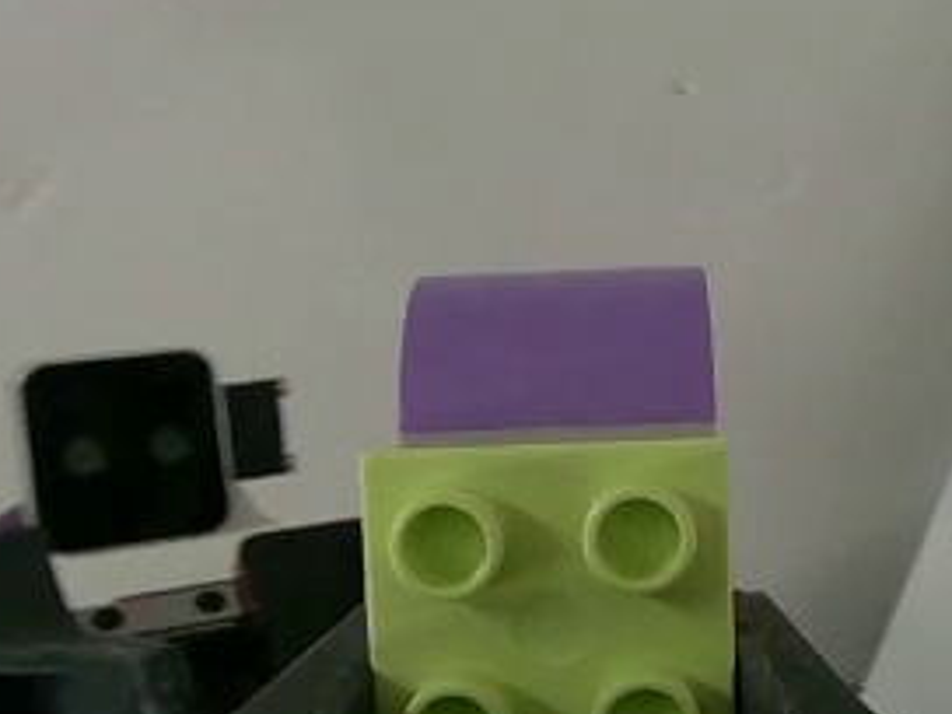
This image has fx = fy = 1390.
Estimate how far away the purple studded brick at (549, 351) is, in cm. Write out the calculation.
Actual size ≈ 3.1 cm
Edge pixels: (404, 359), (711, 344)
Size in the image = √((711 − 404)² + (359 − 344)²) = 307 px
Depth = focal length × actual size / size in the image = 1390 × 3.1 / 307 = 14.0 cm
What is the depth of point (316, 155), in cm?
64.2
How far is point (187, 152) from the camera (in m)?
0.634
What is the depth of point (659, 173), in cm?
66.4
